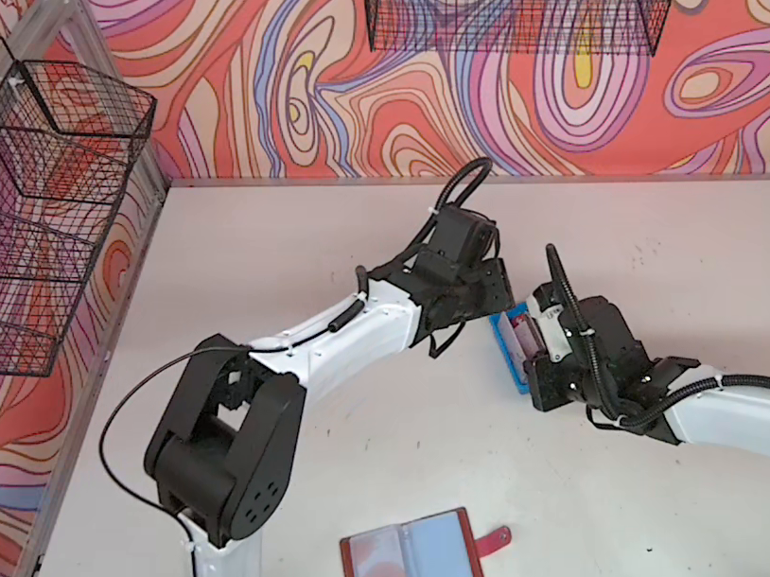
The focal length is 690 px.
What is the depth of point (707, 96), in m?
1.164
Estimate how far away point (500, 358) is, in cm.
98.6
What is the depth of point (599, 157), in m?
1.251
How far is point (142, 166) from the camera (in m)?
1.215
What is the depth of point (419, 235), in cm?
76.4
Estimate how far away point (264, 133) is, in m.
1.203
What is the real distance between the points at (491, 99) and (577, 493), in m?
0.637
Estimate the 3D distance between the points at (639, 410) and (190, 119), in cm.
89.3
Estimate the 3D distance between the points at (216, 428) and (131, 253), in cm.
77.8
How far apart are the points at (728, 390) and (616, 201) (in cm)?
64.5
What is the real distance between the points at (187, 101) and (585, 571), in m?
0.928
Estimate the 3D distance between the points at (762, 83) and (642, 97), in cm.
19.5
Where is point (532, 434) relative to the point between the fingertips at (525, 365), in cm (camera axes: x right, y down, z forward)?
0.9, 9.3, 0.2
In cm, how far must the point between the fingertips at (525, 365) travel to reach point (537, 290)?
13.3
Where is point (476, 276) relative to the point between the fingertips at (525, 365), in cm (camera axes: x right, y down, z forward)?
-6.7, -12.3, -9.6
